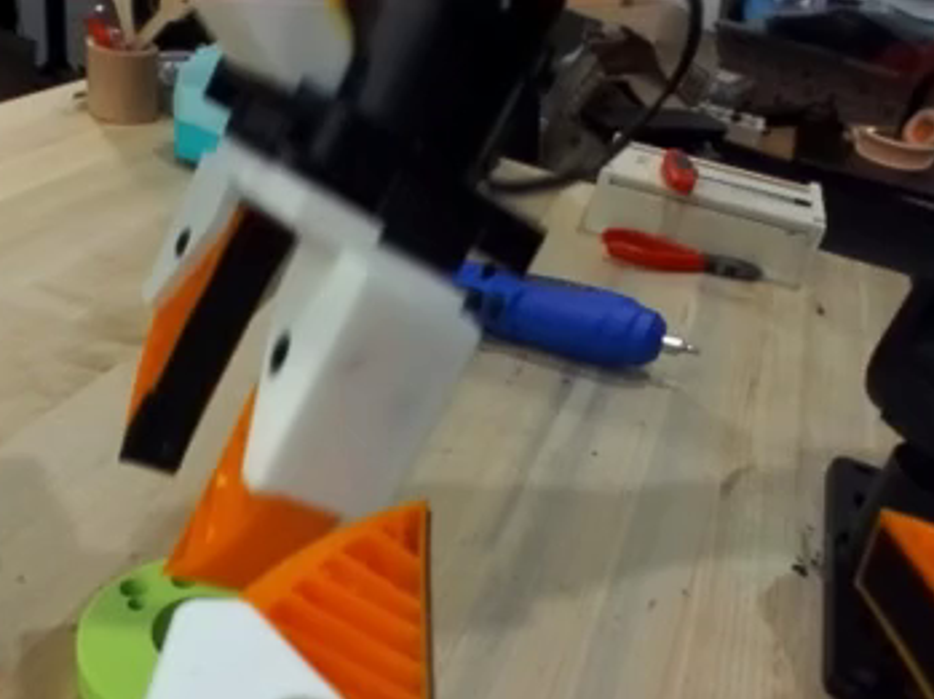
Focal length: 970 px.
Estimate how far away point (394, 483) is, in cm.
22.4
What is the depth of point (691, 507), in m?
0.502
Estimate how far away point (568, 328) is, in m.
0.589
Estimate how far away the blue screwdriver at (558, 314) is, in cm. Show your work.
Physical span ≈ 4.2 cm
Opposite edges: (551, 351), (566, 283)
Apparent span = √((566 - 551)² + (351 - 283)²) = 70 px
Distance = focal length × physical span / apparent span = 970 × 4.2 / 70 = 58.2 cm
